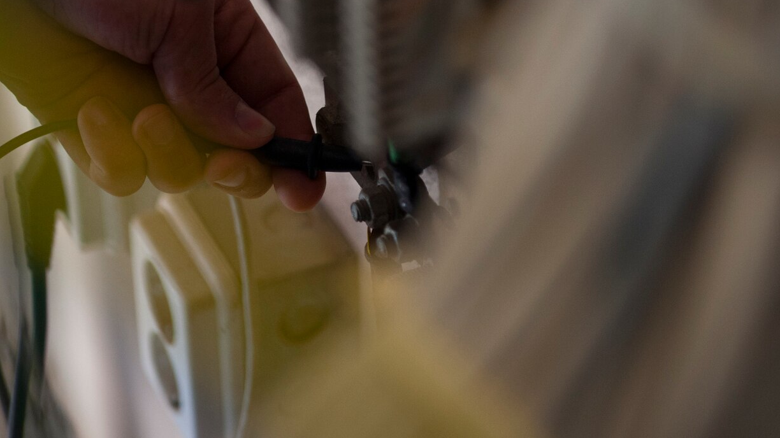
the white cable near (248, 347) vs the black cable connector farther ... the white cable
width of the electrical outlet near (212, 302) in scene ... 0.094 meters
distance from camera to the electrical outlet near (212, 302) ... 0.606 meters
